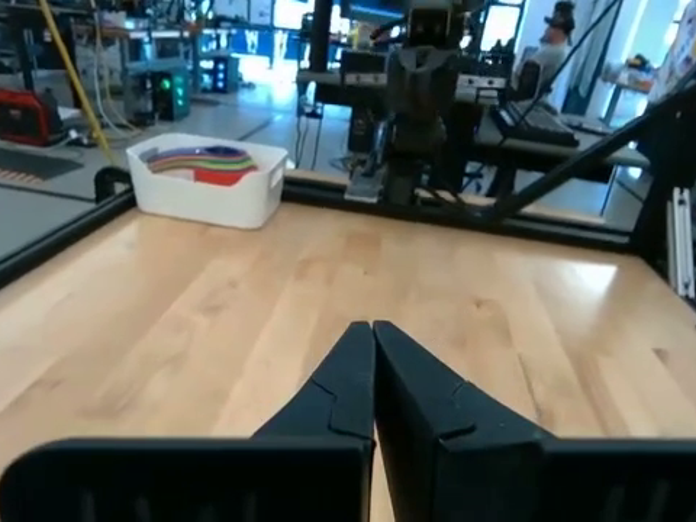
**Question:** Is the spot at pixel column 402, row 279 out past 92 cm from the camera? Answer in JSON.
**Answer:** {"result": false}

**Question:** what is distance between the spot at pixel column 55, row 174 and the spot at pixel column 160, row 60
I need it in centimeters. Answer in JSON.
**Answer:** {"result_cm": 213.4}

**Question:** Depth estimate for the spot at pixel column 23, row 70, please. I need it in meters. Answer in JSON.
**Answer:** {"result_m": 3.660}

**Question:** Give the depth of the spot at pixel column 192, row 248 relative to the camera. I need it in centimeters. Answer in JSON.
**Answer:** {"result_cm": 55.2}

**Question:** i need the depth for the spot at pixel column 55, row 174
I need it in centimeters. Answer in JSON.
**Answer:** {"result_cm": 300.0}

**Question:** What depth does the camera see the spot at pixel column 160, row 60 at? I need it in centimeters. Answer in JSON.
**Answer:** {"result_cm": 458.5}

